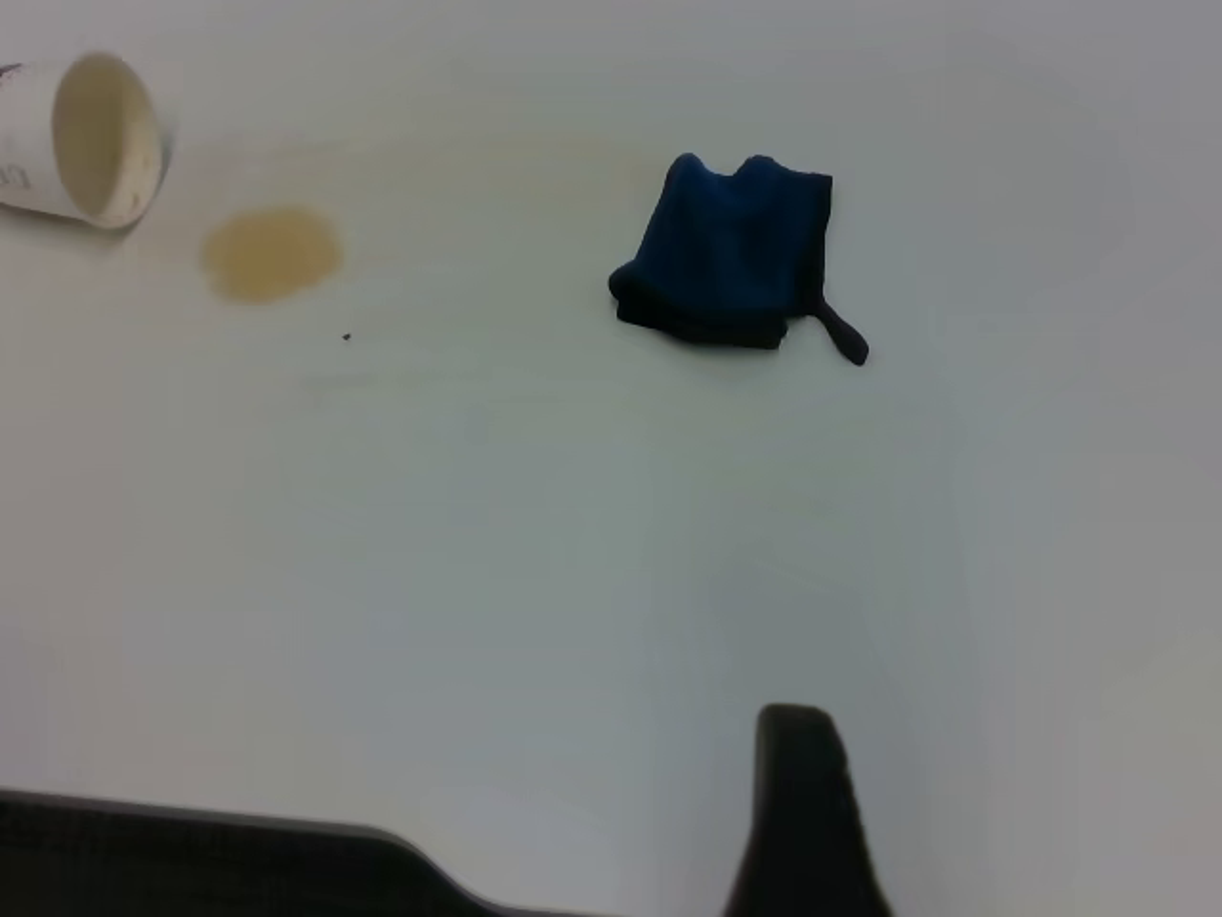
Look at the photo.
If a scanner read this picture from top to bottom, which of the cup or the blue rag would get scanned last? Format: JSON
Answer:
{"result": "the blue rag"}
If you stood in front of the camera facing into its lens, which hand would be on the side of the stain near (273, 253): right or left? Format: JSON
Answer:
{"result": "right"}
In a left-right flipped copy of this picture, which side would the cup be on relative to the blue rag, right or left? Format: JSON
Answer:
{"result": "right"}
Were the photo printed and hung upside down on a wall, which of the cup or the blue rag would be seen nearer the floor? Format: JSON
Answer:
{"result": "the cup"}
